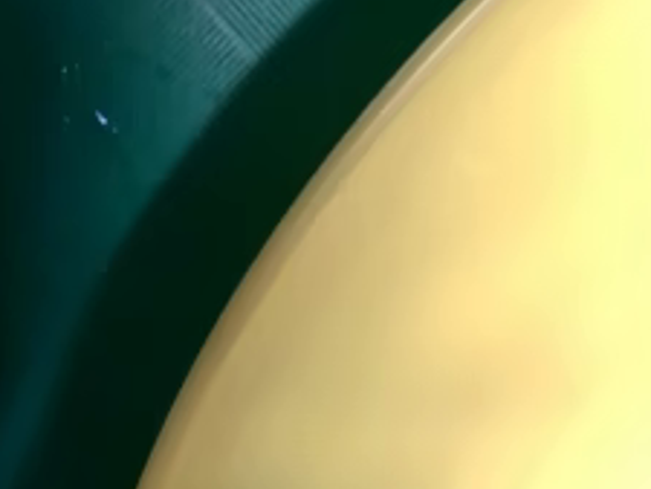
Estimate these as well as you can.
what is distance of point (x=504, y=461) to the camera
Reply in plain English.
Somewhere near 9.4 centimetres.

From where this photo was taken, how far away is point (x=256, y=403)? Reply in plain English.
Close to 8.5 centimetres.

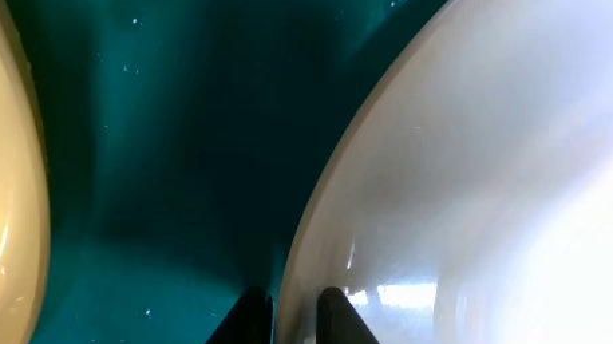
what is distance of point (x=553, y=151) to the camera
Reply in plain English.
Somewhere near 9.2 centimetres.

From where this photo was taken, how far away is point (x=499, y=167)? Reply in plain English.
Close to 9.3 centimetres.

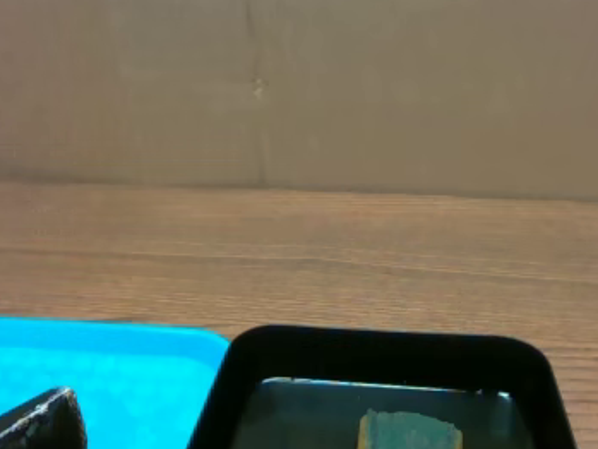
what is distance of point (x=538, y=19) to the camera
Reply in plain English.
Somewhere near 52.3 centimetres.

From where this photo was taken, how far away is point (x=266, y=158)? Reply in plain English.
Close to 64.8 centimetres.

